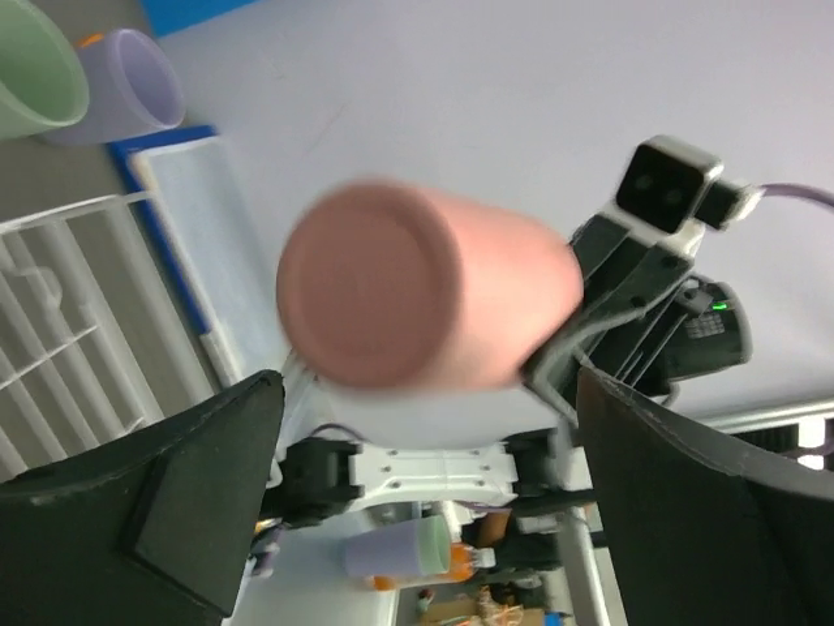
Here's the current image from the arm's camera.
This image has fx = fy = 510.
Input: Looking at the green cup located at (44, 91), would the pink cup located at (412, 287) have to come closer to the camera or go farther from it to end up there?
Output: farther
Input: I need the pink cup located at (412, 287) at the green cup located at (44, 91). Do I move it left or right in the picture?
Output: left
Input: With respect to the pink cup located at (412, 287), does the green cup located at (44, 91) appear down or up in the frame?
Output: up
